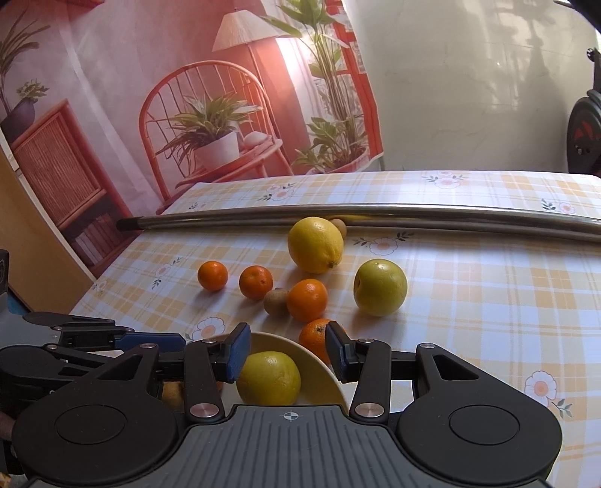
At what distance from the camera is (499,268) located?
213 millimetres

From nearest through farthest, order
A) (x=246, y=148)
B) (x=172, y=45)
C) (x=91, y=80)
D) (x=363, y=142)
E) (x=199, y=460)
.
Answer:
(x=199, y=460) < (x=91, y=80) < (x=172, y=45) < (x=246, y=148) < (x=363, y=142)

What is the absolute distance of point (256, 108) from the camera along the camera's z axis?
2.540 feet

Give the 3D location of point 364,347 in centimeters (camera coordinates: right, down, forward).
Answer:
(2.8, 3.1, 9.6)

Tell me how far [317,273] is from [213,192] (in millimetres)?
397

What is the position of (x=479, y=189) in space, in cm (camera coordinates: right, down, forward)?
(26.1, -9.9, 30.7)

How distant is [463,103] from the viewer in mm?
920

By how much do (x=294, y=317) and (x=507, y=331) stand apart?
0.619 feet

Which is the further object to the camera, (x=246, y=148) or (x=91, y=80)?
(x=246, y=148)

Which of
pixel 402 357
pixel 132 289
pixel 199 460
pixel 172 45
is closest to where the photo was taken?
pixel 199 460

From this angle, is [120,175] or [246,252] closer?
[246,252]

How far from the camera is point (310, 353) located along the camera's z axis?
194 mm

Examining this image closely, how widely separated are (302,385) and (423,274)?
151 millimetres

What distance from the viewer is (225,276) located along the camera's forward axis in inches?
12.63

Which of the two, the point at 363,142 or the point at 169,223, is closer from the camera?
the point at 169,223

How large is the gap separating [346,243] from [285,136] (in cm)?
68.9

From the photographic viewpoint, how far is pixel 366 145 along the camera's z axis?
1.069m

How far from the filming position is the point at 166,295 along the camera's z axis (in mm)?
355

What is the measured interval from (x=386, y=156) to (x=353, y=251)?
3.725ft

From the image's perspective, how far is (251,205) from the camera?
0.472m

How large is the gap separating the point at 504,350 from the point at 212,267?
11.87 inches

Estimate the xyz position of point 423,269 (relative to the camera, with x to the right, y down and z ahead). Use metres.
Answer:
(0.131, 0.007, 0.250)

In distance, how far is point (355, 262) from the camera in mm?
289
